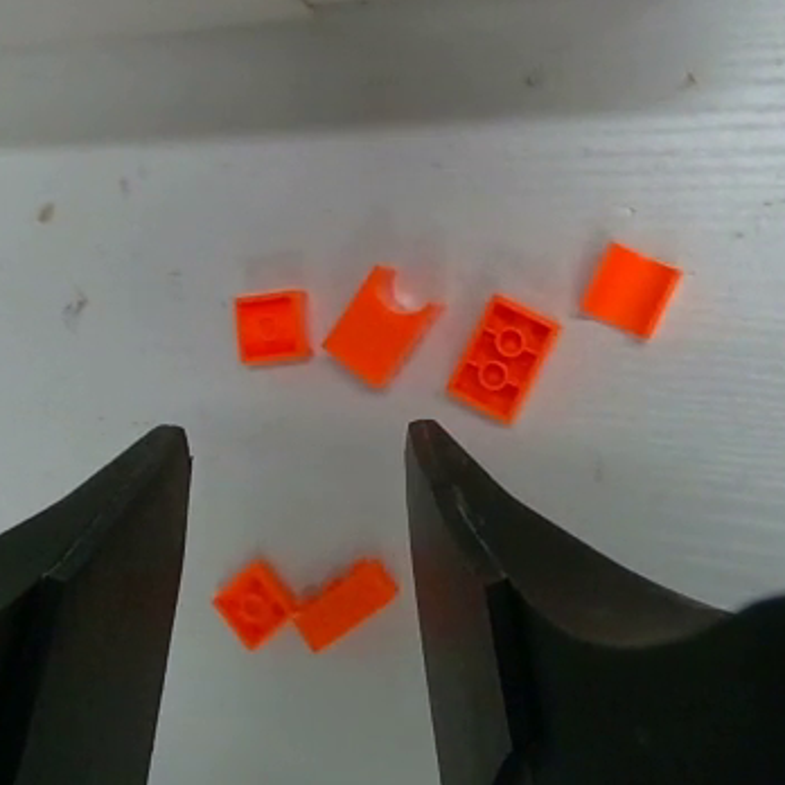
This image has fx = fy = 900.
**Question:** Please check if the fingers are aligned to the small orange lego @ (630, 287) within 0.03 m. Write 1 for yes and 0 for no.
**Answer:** 0

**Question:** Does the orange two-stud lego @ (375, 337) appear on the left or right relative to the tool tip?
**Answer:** Should be right.

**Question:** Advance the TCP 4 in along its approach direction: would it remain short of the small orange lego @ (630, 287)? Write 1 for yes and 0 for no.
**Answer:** 0

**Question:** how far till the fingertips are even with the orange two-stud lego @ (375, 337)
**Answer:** It's 4.2 cm.

